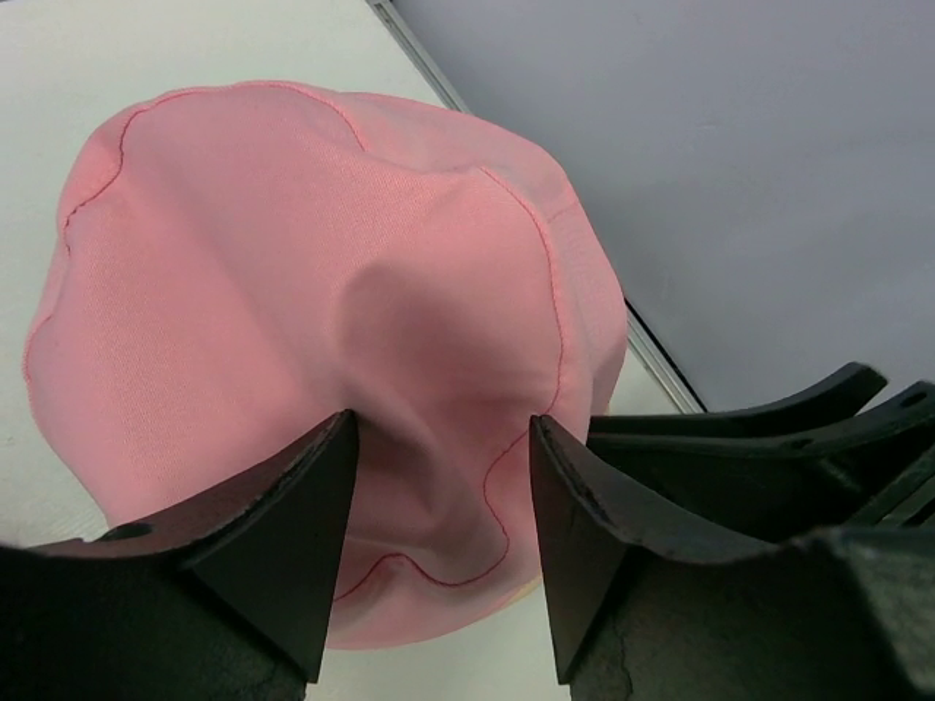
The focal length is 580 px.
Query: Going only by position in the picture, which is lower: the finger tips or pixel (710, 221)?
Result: the finger tips
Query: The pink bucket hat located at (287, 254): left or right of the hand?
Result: left
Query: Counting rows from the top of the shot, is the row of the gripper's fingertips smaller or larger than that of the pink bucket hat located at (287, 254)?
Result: larger
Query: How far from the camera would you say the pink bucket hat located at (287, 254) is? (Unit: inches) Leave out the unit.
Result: 5.6
